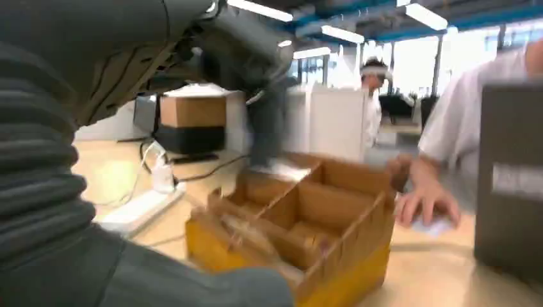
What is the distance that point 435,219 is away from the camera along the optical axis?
1.583 feet

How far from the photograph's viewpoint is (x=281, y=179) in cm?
34.2

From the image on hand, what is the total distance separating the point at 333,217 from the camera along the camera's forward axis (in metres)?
0.293

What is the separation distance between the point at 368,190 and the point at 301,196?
7.5cm

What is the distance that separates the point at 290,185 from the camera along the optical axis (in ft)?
1.055

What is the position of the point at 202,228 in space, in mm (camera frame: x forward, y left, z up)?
(301, 83, -76)

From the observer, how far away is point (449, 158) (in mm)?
666

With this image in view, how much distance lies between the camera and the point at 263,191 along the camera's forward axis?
14.08 inches

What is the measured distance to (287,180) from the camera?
1.108 ft

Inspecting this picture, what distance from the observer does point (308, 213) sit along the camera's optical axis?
1.026ft

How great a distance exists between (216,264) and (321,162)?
0.167 meters

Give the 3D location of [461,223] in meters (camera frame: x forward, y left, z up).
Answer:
(0.465, -0.312, -0.110)

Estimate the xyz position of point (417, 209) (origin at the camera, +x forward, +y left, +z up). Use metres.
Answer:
(0.496, -0.252, -0.092)

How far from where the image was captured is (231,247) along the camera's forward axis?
0.265 metres
